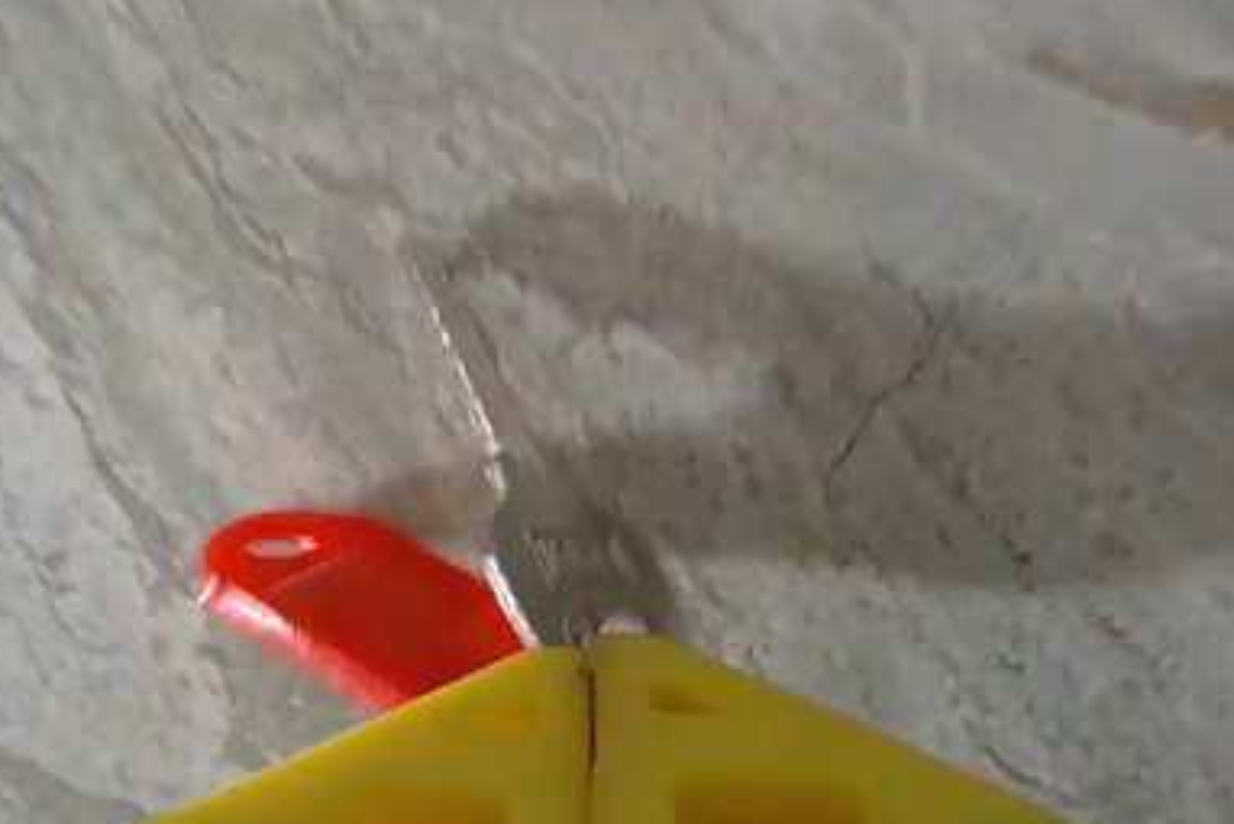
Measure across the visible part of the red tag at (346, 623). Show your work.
True size ≈ 1.6 cm
Edge pixels: (316, 673), (402, 532)
Size in pixels = √((402 - 316)² + (673 - 532)²) = 165 px
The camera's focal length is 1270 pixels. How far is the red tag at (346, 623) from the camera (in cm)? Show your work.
Depth = focal length × true size / size in pixels = 1270 × 1.6 / 165 = 12.3 cm
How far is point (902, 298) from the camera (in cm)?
12.4
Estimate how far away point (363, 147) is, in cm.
13.7
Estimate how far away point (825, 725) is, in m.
0.077
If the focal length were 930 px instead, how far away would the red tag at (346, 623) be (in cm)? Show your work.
Depth = focal length × true size / size in pixels = 930 × 1.6 / 165 = 9.0 cm
